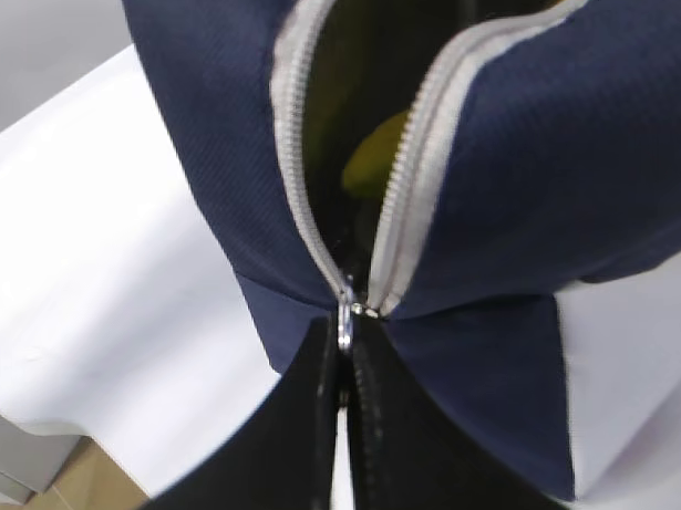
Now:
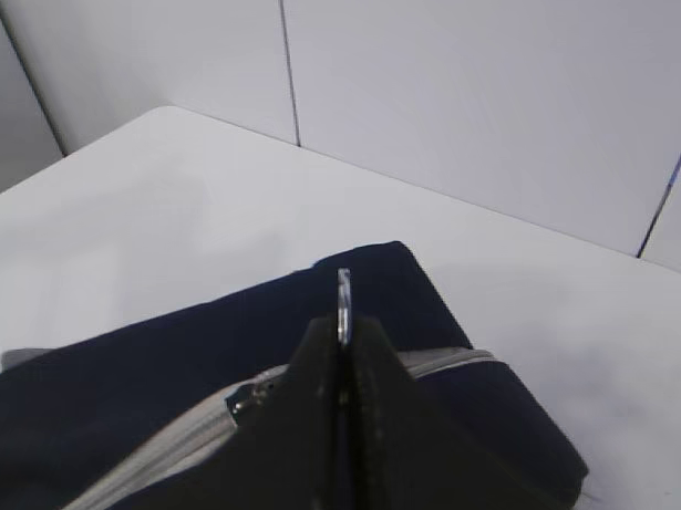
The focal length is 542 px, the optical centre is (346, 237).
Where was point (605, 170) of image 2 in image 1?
out of view
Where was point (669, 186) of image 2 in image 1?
out of view
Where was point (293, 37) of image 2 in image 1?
out of view
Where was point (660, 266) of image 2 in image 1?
out of view
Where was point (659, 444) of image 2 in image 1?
out of view
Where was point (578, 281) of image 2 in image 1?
out of view
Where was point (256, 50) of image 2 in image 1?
out of view
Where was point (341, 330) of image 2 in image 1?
on the gripper
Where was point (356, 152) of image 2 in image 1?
out of view
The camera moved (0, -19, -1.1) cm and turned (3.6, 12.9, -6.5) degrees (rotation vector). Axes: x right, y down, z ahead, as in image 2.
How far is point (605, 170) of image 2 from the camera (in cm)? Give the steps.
Same point in image 1: out of view, so can't triangulate
Estimated depth ≈ 48.3 cm
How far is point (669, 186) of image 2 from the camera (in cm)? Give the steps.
Same point in image 1: out of view, so can't triangulate
Estimated depth ≈ 45.8 cm
